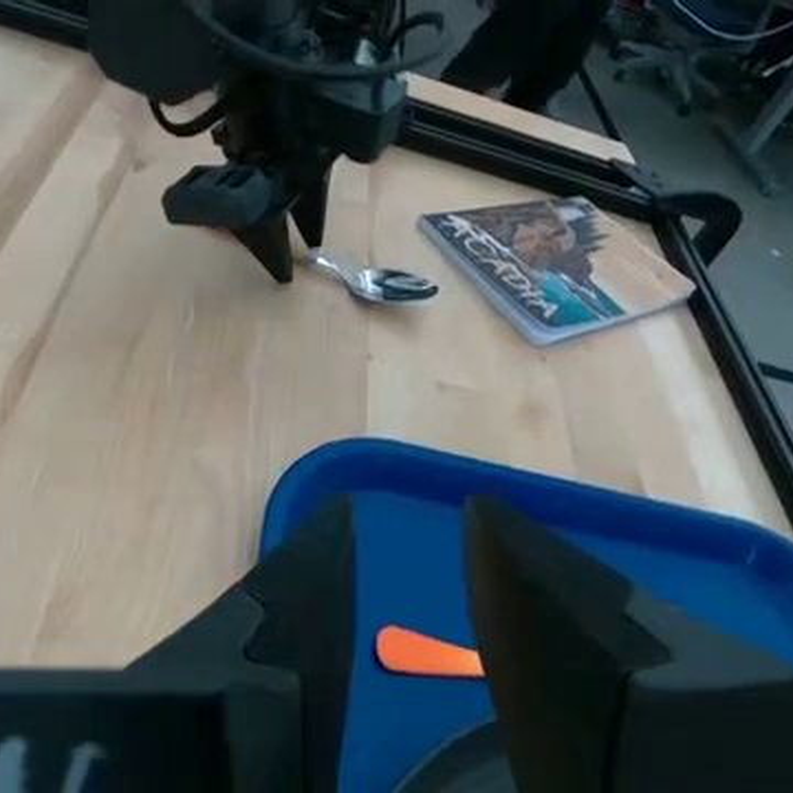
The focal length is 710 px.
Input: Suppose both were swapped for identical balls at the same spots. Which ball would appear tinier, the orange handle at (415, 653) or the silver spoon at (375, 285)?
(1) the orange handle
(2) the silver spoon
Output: 2
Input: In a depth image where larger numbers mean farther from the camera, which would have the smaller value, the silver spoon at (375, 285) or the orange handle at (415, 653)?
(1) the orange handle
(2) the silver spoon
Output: 1
